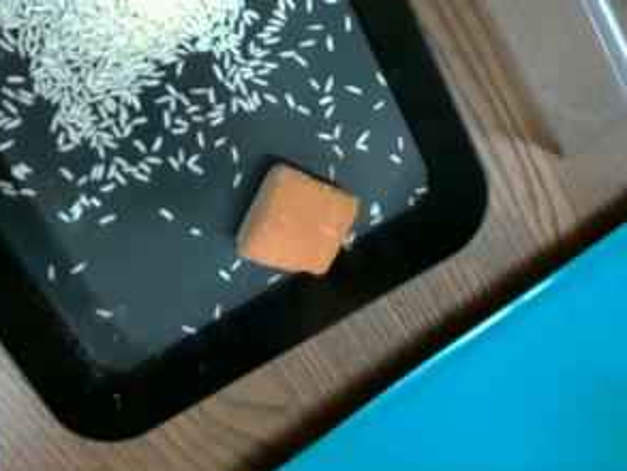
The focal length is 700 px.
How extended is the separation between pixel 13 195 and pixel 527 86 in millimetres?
220

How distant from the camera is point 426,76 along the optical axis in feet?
0.865

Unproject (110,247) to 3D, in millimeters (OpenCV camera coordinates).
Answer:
(-82, 4, 284)

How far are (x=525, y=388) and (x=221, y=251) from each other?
16.6 centimetres

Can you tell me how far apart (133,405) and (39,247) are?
2.89 inches

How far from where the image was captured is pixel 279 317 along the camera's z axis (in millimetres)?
291

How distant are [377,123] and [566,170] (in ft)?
0.315

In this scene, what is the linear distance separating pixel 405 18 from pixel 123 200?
0.132 meters

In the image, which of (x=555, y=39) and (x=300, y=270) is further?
(x=300, y=270)

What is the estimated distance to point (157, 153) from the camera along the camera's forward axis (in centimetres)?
27.8

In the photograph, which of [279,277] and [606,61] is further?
[279,277]

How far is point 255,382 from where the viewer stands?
0.317 m

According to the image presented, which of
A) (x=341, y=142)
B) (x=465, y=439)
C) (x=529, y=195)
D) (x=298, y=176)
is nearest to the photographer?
(x=298, y=176)

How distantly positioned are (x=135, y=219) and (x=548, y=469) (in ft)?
0.796

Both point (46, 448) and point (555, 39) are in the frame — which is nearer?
point (555, 39)

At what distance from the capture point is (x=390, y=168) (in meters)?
0.300

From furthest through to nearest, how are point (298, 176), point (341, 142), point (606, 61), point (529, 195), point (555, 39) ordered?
point (529, 195) > point (341, 142) > point (298, 176) > point (555, 39) > point (606, 61)

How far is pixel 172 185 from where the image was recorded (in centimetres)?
28.2

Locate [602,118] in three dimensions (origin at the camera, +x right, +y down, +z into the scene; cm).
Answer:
(10.6, -4.3, 25.2)

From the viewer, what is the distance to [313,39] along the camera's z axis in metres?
0.278

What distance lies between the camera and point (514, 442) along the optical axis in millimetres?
351

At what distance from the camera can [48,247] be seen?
11.00 inches

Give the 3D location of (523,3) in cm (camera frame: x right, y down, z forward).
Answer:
(7.9, -8.8, 25.7)
